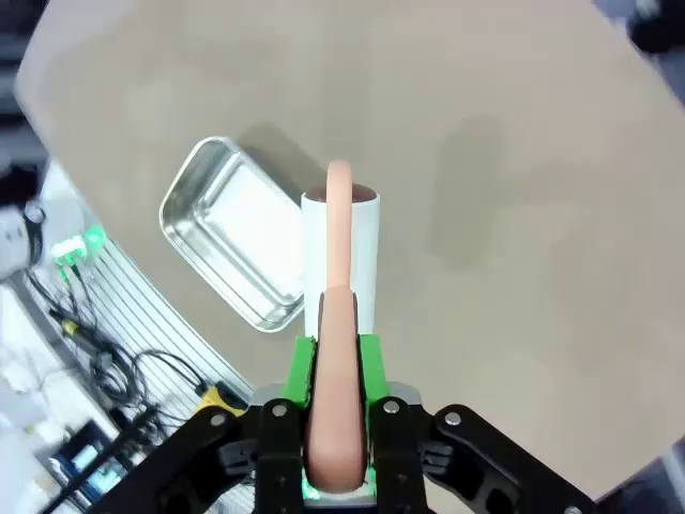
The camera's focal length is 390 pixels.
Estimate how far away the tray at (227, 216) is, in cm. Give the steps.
Real span ≈ 12.2 cm
Opposite edges: (201, 275), (283, 193)
Span in the image = √((283 − 201)² + (275 − 193)²) = 116 px
Distance = focal length × real span ÷ span in the image = 390 × 12.2 ÷ 116 = 41.0 cm
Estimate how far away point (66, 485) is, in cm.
45.7
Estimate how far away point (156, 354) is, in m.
0.723
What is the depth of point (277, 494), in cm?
8.0
